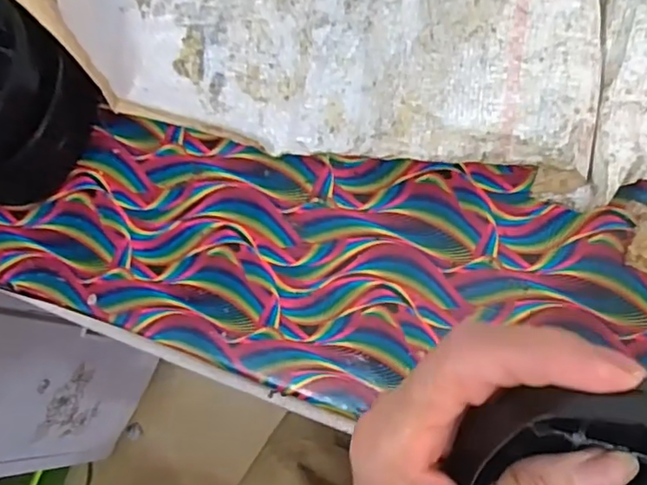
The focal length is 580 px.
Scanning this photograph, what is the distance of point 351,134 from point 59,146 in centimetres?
18.3

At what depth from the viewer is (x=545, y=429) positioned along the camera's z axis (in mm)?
164

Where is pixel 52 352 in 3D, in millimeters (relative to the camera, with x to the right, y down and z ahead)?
(-366, 159, 847)

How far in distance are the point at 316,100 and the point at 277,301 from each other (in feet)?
0.382

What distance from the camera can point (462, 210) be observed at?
324 millimetres

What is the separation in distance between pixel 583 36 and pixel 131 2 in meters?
0.277

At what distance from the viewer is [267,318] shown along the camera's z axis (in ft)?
1.116

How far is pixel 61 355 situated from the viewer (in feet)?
2.824

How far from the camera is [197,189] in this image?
0.376m

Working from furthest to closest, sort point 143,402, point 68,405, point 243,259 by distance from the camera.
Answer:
point 143,402
point 68,405
point 243,259

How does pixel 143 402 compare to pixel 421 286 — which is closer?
pixel 421 286

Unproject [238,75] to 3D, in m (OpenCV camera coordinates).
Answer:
(-0.047, -0.095, 0.378)

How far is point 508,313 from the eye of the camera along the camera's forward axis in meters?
0.302

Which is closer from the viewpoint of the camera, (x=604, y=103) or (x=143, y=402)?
(x=604, y=103)

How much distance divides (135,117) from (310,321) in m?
0.170

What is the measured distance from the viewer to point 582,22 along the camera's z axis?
0.282m

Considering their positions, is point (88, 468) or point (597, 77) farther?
point (88, 468)

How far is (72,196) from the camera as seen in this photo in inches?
15.72

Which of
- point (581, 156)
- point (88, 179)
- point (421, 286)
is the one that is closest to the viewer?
point (581, 156)

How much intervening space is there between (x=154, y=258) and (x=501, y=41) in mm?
229

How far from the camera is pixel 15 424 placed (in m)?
0.830

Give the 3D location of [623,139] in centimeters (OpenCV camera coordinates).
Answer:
(14.3, -4.9, 27.2)

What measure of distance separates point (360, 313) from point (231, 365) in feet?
0.268
